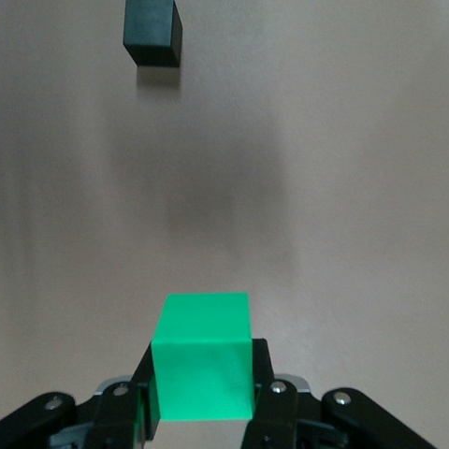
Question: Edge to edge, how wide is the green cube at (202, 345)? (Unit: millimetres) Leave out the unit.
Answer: 33

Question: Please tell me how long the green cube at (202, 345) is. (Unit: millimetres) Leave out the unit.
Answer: 47

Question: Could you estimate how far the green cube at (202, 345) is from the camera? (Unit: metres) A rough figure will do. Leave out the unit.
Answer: 0.12

